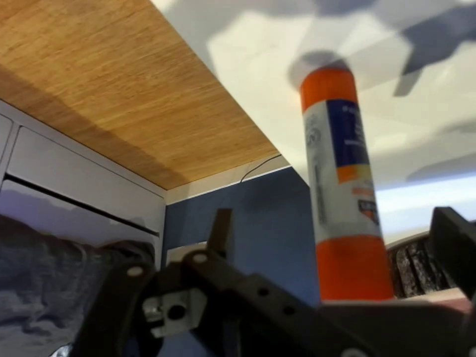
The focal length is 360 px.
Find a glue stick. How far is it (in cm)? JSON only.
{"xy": [353, 270], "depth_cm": 12.8}
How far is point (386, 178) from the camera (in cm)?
28.0
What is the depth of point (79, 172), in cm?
149.4
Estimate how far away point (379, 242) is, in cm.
13.4
